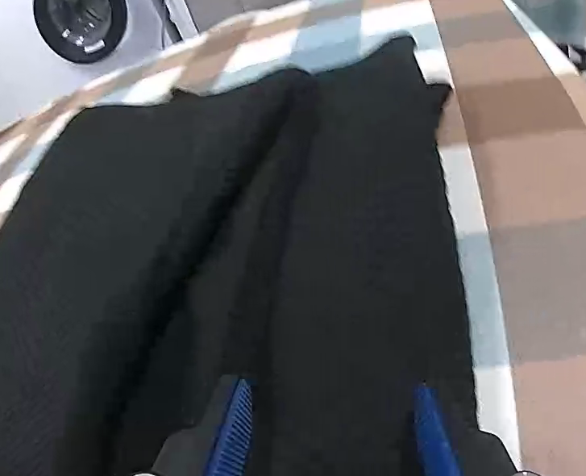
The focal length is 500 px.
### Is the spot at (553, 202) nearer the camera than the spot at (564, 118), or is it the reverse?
the spot at (553, 202)

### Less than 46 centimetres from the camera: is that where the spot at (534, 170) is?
yes

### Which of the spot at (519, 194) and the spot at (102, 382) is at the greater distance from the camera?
the spot at (519, 194)

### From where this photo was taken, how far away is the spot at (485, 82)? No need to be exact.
27 centimetres

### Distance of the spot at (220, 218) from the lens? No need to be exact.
22 centimetres

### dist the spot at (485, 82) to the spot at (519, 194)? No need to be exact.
11 centimetres

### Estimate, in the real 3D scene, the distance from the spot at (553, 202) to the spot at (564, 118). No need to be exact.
7 centimetres

